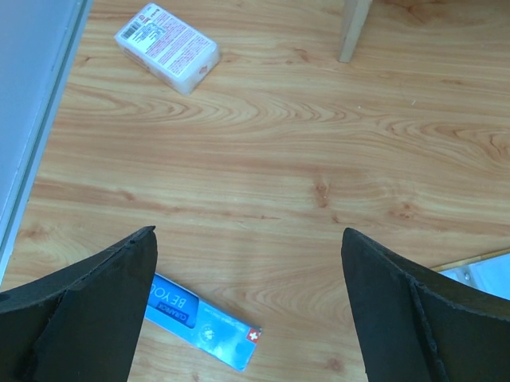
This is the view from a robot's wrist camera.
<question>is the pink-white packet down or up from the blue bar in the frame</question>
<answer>Up</answer>
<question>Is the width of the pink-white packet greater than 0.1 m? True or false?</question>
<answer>False</answer>
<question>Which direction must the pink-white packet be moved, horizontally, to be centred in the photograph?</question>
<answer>Right</answer>
